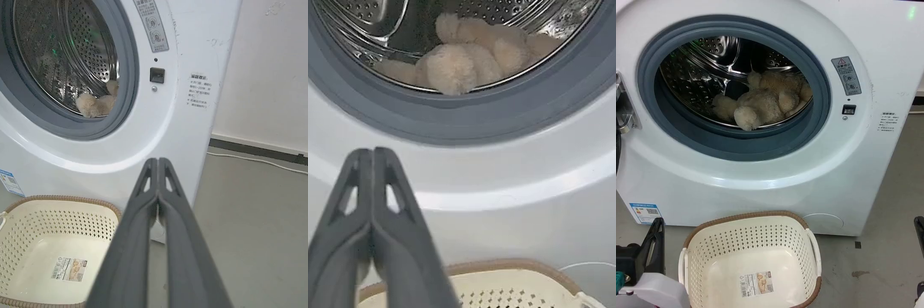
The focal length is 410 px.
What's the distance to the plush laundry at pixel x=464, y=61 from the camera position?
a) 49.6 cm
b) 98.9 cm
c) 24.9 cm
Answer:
a
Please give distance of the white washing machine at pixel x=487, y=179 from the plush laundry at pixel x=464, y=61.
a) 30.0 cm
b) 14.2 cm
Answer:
b
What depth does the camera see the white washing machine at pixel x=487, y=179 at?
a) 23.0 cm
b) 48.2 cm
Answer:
b
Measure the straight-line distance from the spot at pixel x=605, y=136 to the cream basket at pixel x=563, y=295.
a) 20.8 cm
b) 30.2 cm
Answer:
a
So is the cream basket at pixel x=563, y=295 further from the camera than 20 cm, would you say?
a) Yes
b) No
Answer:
a
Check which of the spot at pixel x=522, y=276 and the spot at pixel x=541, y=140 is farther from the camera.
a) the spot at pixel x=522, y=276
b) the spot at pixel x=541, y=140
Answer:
a
